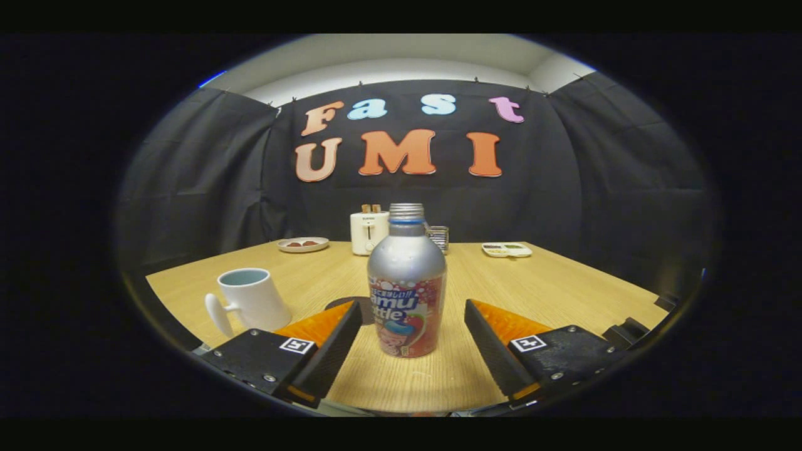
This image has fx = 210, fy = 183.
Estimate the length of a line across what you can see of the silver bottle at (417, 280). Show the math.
Real size ≈ 6.1 cm
Opposite edges: (368, 280), (445, 280)
Apparent size = 445 - 368 = 77 px
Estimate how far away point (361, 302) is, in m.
0.322
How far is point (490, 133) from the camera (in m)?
0.827
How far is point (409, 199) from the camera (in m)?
0.914
